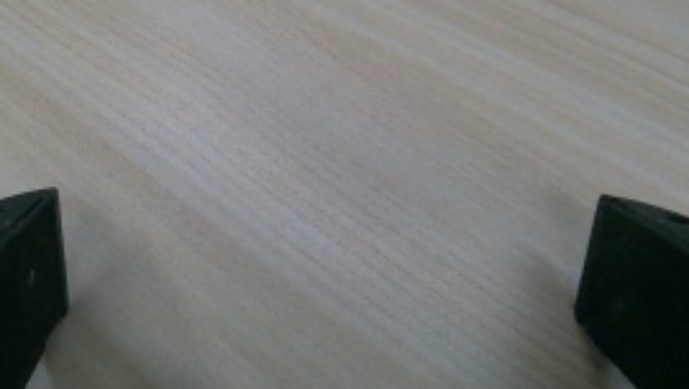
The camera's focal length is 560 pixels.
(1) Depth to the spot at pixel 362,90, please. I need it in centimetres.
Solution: That's 12.0 centimetres.
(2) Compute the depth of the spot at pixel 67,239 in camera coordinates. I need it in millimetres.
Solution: About 98 millimetres.
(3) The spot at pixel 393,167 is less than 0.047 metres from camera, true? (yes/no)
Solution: No.
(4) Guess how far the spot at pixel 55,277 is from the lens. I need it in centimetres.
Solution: I'd say 7.7 centimetres.
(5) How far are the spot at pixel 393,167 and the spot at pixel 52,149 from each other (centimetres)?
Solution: 6.8 centimetres
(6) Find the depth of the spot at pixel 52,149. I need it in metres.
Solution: Depth: 0.105 metres.
